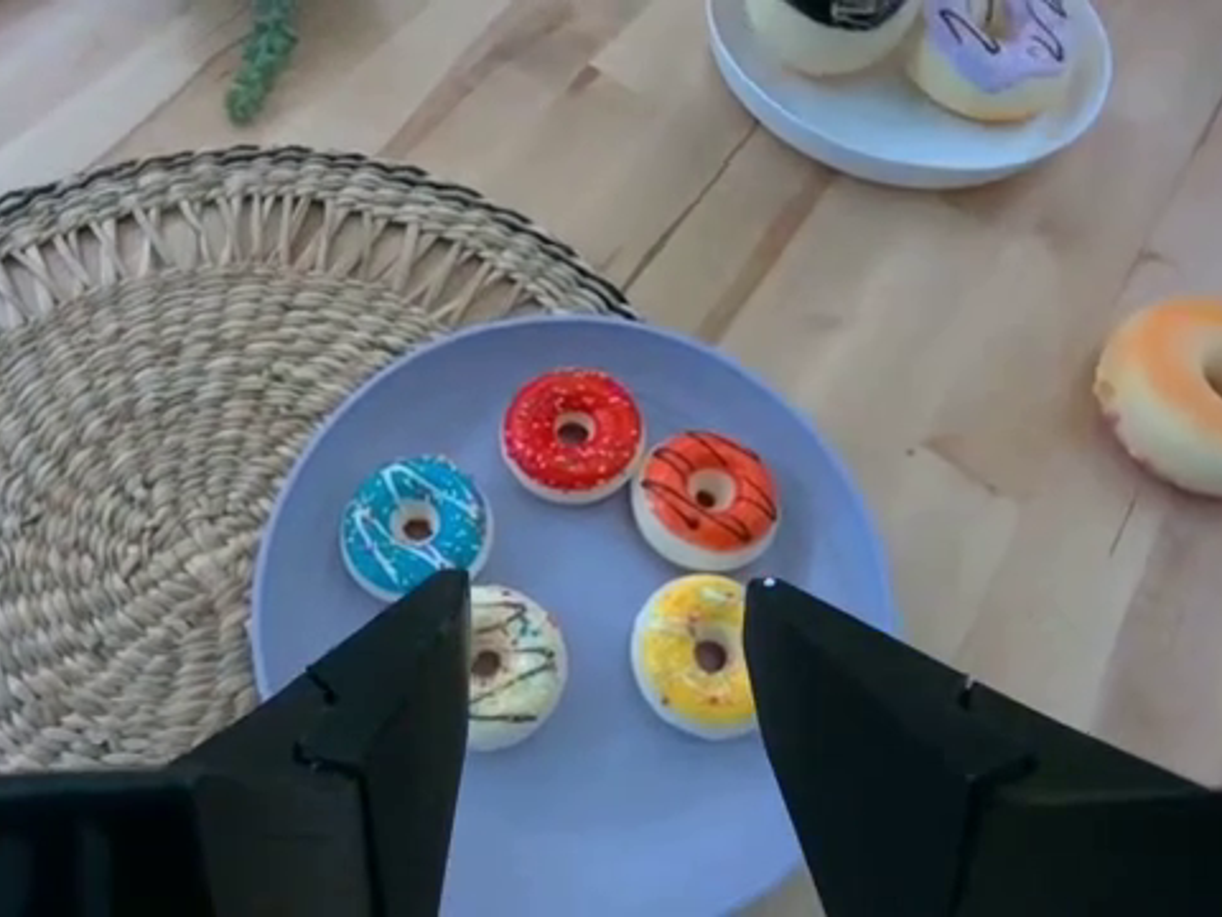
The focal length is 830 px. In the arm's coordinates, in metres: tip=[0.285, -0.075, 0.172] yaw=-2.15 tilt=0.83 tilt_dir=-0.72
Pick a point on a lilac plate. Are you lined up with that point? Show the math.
Lilac plate: at (619, 816)
Where the gripper would land if it went straight down: (506, 768)
Offset right in the image ≈ 0.034 m
Offset up in the image ≈ -0.014 m
Image right, in the arm's axes = (cos(yaw), sin(yaw)) = (cos(-2.15), sin(-2.15)) = (-0.547, -0.837)
Image up, in the arm's axes = (-sin(yaw), cos(yaw)) = (0.837, -0.547)
Move = offset right × image right + offset up × image up = 0.034 × (-0.547, -0.837) + (-0.014) × (0.837, -0.547) = (-0.030, -0.021) m
Target = tip + move = (0.285, -0.075) + (-0.030, -0.021) = (0.255, -0.096) m
Distance to move = √((-0.030)² + (-0.021)²) = 0.037 m
Lined up (within 0.02 m)? 0.037 ≥ 0.02, so no
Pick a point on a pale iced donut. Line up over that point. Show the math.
Pale iced donut: at (1213, 385)
Where the gripper would land if it went straight down: (506, 768)
Offset right in the image ≈ 0.274 m
Offset up in the image ≈ 0.141 m
Image right, in the arm's axes = (cos(yaw), sin(yaw)) = (cos(-2.15), sin(-2.15)) = (-0.547, -0.837)
Image up, in the arm's axes = (-sin(yaw), cos(yaw)) = (0.837, -0.547)
Move = offset right × image right + offset up × image up = 0.274 × (-0.547, -0.837) + 0.141 × (0.837, -0.547) = (-0.032, -0.306) m
Target = tip + move = (0.285, -0.075) + (-0.032, -0.306) = (0.253, -0.381) m
Distance to move = √((-0.032)² + (-0.306)²) = 0.308 m
Lined up to begin with (within 0.02 m)? 0.308 ≥ 0.02, so no
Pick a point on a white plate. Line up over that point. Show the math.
White plate: at (861, 123)
Where the gripper would land if it went straight down: (506, 768)
Offset right in the image ≈ 0.164 m
Offset up in the image ≈ 0.291 m
Image right, in the arm's axes = (cos(yaw), sin(yaw)) = (cos(-2.15), sin(-2.15)) = (-0.547, -0.837)
Image up, in the arm's axes = (-sin(yaw), cos(yaw)) = (0.837, -0.547)
Move = offset right × image right + offset up × image up = 0.164 × (-0.547, -0.837) + 0.291 × (0.837, -0.547) = (0.154, -0.296) m
Target = tip + move = (0.285, -0.075) + (0.154, -0.296) = (0.439, -0.371) m
Distance to move = √(0.154² + (-0.296)²) = 0.334 m
Lined up to begin with (within 0.02 m)? 0.334 ≥ 0.02, so no
